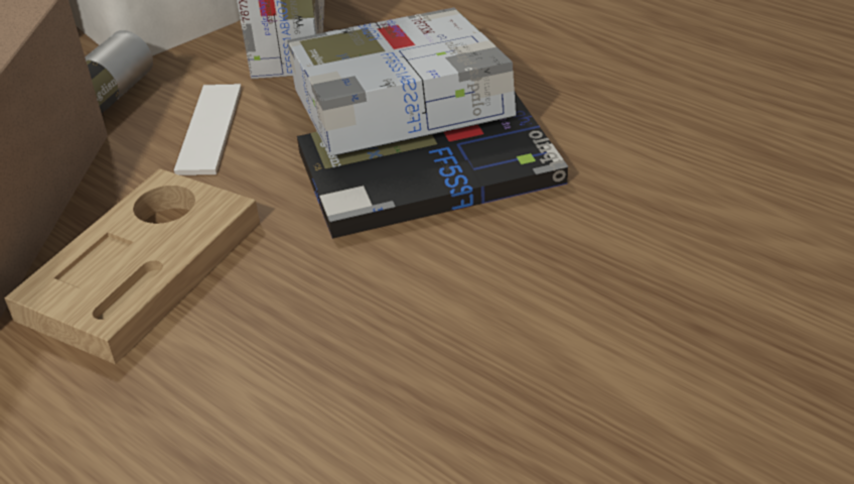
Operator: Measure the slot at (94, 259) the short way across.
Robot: 18 millimeters.
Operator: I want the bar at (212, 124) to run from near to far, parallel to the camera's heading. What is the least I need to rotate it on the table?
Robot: 4°.
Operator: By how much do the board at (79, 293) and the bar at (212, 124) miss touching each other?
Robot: 15 millimeters.
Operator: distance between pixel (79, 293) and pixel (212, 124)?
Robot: 172 millimeters.
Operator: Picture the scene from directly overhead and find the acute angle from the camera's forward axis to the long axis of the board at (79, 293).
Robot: 31°.
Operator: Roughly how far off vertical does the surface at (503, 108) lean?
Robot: 10°.
